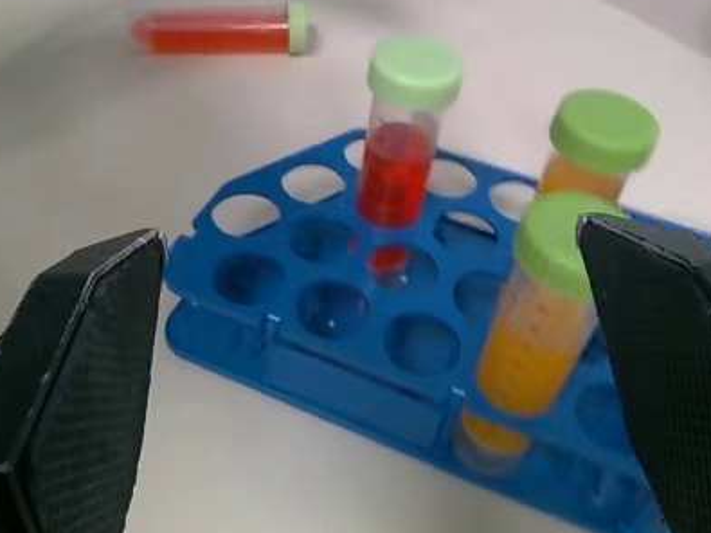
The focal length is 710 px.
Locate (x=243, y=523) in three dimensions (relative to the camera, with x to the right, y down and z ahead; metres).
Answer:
(-0.038, 0.087, 0.251)

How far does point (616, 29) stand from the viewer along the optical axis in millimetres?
523

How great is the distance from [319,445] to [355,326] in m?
0.05

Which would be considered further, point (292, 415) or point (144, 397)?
point (292, 415)

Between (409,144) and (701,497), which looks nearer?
(701,497)

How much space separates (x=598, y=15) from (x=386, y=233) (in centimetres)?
34.4

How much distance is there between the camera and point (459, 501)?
0.27 m

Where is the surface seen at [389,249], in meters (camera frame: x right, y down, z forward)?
(0.014, -0.007, 0.290)

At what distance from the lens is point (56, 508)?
0.06 metres

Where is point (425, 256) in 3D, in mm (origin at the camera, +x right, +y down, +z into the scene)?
(28, -4, 289)

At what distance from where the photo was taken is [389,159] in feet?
0.89

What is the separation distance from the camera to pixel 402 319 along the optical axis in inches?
10.52

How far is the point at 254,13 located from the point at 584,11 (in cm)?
26.1

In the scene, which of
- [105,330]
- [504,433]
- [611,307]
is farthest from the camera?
[504,433]

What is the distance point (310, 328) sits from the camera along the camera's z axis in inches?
10.40

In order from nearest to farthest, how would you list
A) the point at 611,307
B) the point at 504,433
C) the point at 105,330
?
the point at 105,330, the point at 611,307, the point at 504,433

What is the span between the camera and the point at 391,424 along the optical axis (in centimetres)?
26.8

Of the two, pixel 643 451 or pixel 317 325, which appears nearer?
pixel 643 451

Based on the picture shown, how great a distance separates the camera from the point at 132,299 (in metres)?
0.09

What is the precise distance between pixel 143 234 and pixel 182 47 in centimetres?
37.0

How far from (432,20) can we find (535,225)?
34.0cm

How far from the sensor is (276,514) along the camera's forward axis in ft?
0.84

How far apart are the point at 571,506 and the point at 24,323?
0.777 ft
